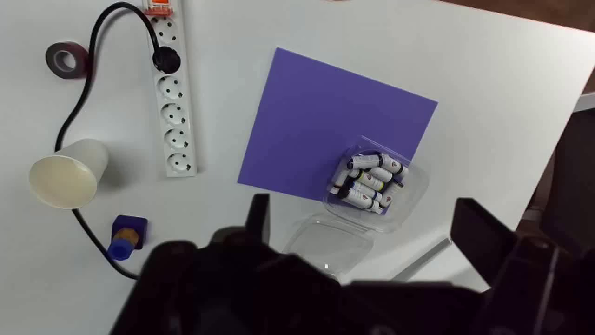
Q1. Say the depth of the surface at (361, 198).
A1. 0.664m

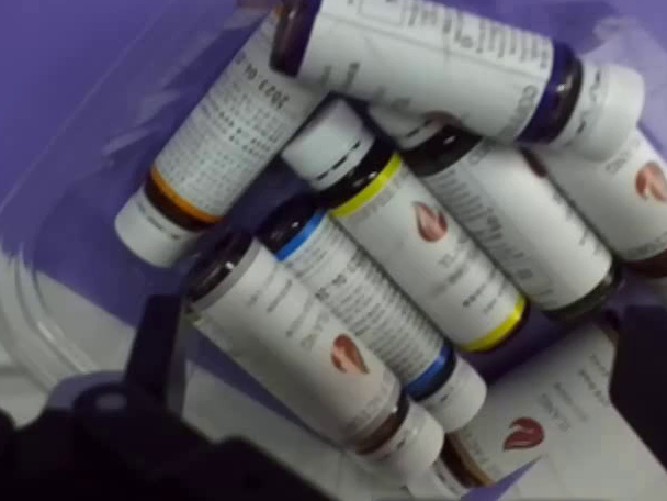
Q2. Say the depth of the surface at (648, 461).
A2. 0.258m

